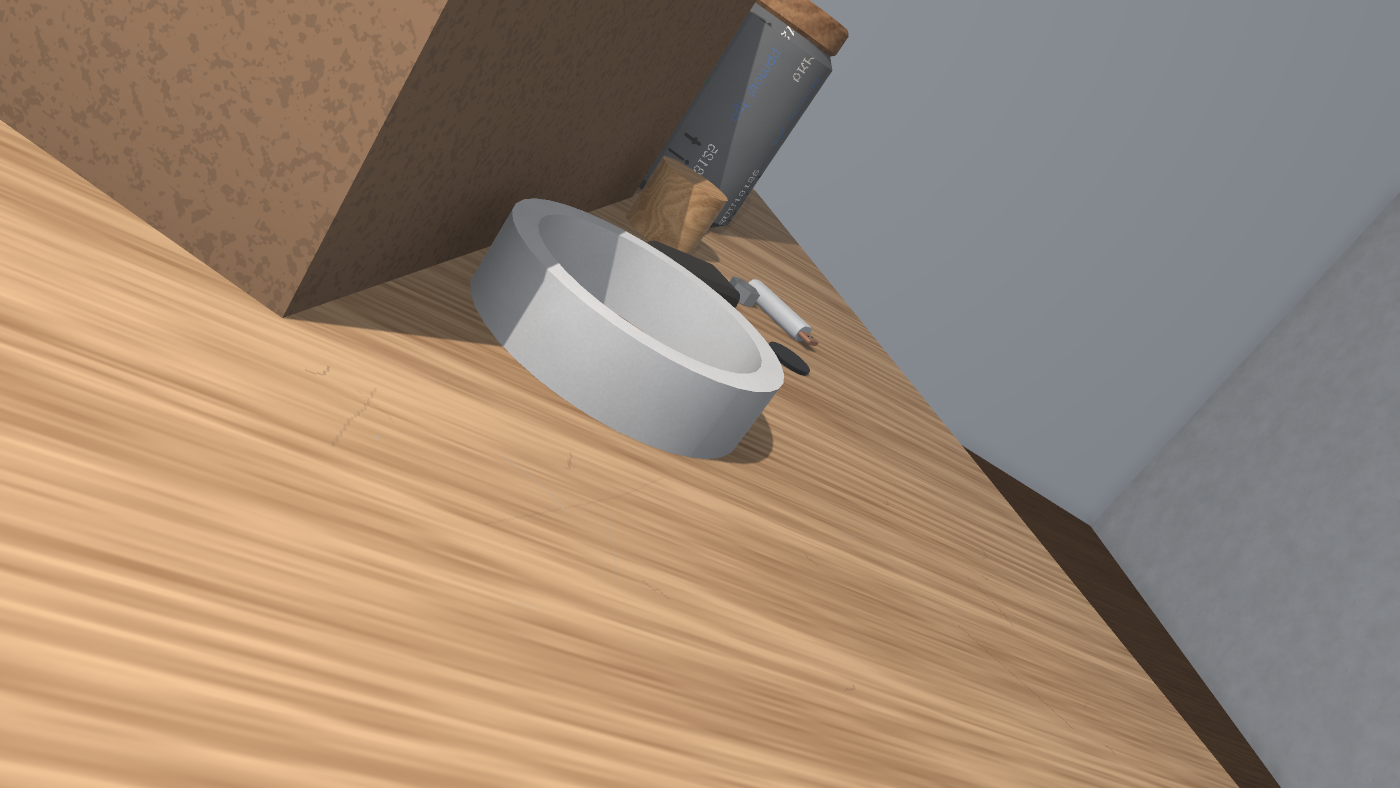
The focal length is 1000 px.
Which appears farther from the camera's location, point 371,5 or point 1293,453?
point 1293,453

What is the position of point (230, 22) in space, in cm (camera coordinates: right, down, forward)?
(-9.0, -7.1, 19.1)

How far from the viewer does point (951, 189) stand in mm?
3271

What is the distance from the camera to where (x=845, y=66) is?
311.2 cm

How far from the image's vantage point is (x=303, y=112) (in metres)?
0.19

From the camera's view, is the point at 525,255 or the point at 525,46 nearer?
the point at 525,46

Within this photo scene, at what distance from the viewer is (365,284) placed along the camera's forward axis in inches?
9.35

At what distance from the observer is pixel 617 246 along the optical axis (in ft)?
1.05

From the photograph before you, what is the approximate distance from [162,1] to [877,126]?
3164 mm

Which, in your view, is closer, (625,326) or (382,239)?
(382,239)

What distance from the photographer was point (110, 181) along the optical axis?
205 mm

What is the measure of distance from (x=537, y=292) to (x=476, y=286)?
0.094 feet

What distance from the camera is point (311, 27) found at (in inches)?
7.43

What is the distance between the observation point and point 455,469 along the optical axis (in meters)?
0.20

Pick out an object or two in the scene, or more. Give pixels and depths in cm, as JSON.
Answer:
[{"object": "plug", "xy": [783, 314], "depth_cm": 44.6}, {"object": "nut", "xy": [745, 291], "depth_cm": 44.0}]

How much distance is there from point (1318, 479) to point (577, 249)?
10.783ft

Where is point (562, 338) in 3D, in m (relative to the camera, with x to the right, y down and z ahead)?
(-0.034, -0.014, 0.250)

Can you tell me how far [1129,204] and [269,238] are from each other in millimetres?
3496
